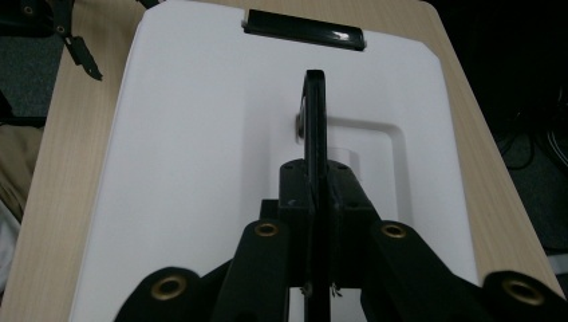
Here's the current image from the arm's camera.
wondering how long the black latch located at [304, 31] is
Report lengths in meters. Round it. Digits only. 0.07
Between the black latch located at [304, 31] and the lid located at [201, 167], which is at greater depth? black latch
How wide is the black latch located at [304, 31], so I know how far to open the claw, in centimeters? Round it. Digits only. 1
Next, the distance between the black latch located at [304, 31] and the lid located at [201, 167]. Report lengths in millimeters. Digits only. 89
